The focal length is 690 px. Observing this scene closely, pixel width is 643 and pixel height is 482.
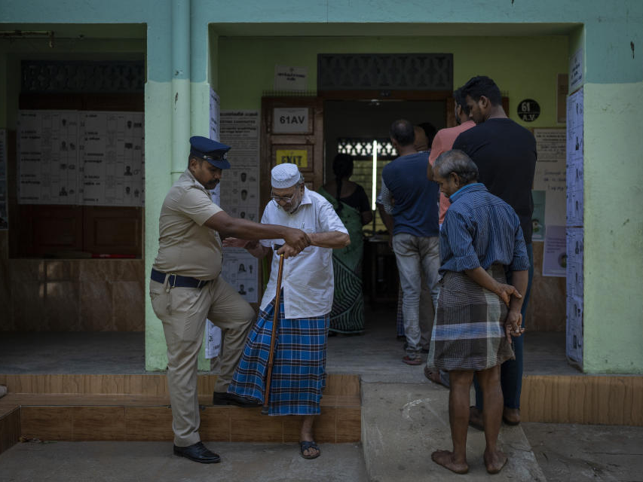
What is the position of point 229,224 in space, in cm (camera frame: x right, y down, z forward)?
(-56, -10, 423)

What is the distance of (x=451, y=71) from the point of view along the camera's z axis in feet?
22.5

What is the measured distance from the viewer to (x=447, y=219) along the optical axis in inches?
144

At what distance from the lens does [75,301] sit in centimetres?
714

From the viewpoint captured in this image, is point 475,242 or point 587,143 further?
point 587,143

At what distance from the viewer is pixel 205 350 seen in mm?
5248

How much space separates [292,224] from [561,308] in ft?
12.1

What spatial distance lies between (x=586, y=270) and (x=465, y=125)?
4.83 feet

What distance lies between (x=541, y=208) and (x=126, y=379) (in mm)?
4346

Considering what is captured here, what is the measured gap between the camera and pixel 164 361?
17.2 ft

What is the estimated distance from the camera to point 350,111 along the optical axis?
12.3m

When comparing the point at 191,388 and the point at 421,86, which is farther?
the point at 421,86

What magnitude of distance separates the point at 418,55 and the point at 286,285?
3.38m

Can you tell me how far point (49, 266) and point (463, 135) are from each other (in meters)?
4.75

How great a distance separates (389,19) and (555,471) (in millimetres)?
3311

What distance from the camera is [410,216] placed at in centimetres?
569

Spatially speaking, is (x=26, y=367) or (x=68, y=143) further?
(x=68, y=143)

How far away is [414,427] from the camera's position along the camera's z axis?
4.34 meters

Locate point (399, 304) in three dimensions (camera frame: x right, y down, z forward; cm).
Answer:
(75, 62, 670)

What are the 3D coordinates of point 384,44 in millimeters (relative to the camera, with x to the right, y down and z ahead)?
(623, -1933, 6819)

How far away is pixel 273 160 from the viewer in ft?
23.0

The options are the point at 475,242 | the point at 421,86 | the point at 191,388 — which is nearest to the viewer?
the point at 475,242

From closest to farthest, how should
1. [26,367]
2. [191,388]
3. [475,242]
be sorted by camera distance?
[475,242]
[191,388]
[26,367]
